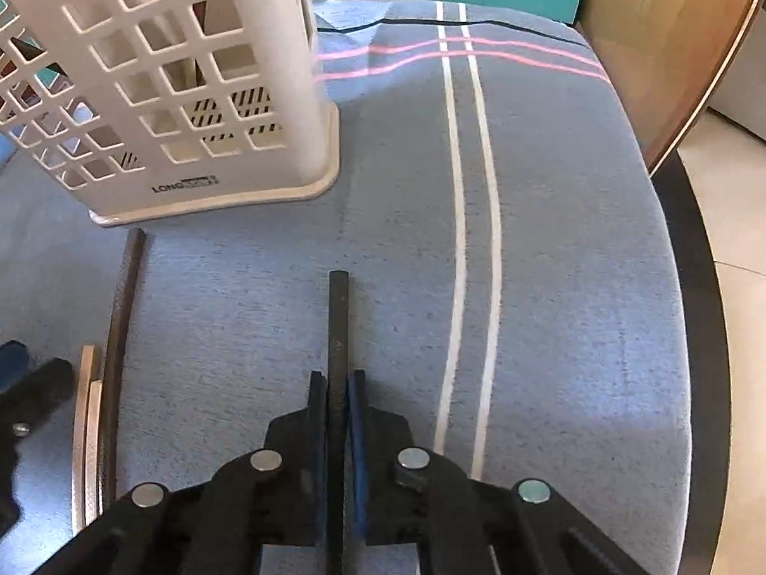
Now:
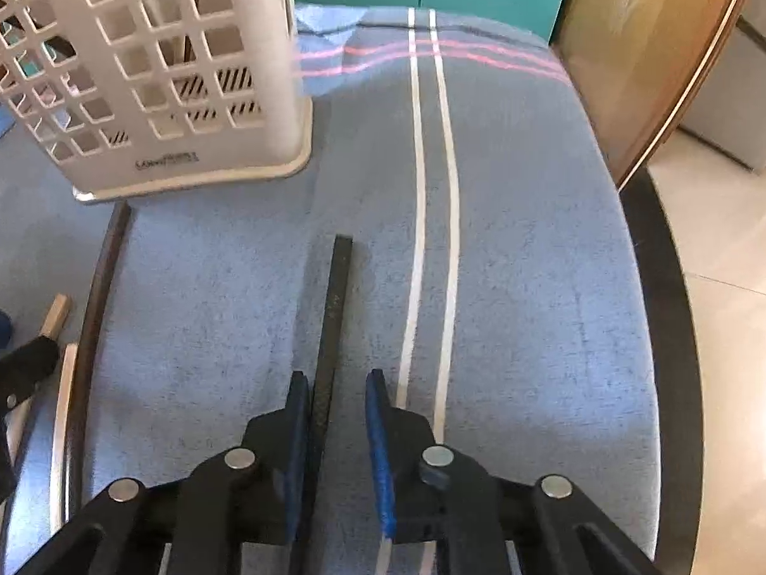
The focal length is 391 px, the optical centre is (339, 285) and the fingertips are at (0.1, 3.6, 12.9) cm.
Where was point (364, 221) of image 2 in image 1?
[400, 244]
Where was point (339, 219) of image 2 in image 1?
[373, 240]
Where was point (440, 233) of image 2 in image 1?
[482, 257]
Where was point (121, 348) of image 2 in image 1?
[147, 365]
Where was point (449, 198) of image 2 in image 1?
[489, 218]
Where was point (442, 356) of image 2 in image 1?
[484, 374]
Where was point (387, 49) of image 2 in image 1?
[416, 48]
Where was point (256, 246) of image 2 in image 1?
[284, 269]
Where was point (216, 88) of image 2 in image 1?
[230, 110]
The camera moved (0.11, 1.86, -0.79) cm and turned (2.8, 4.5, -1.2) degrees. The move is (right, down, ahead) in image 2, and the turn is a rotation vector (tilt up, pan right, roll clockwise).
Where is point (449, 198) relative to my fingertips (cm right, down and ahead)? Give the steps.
Same point in image 1: (489, 218)
Lens distortion: small
With the camera's turn undone = (489, 218) rotated by (-2.8, -4.5, 1.2) degrees = (455, 242)
Shift in y = 242 − 198 = 44 px
Pixels from centre = 242 − 285 = -43 px
Depth = (focal length × move down − pixels from centre × move ahead) / shift = (391 × 1.86 − (-43) × (-0.79)) / 44 = (727.26 − 33.97) / 44 = 693.29 / 44 = 15.8 cm
Right of the camera ≈ 4.6 cm
Down from the camera ≈ -3.7 cm
Offset = (right, down, depth) − fingertips = (4.6, -3.7, 15.8) − (0.1, 3.6, 12.9) = (4.5, -7.3, 2.9) cm
Between the fingers? no
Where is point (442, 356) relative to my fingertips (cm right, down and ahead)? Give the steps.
Same point in image 1: (484, 374)
Lens distortion: too large to triangulate
Estimated depth ≈ 12.6 cm
Right of the camera = (x − centre x) × depth / focal length = (442 − 339) × 12.6 / 391 = 3.3 cm
Down from the camera = (y − centre y) × depth / focal length = (356 − 285) × 12.6 / 391 = 2.3 cm
Offset = (right, down, depth) − fingertips = (3.3, 2.3, 12.6) − (0.1, 3.6, 12.9) = (3.2, -1.3, -0.3) cm
Between the fingers? maybe
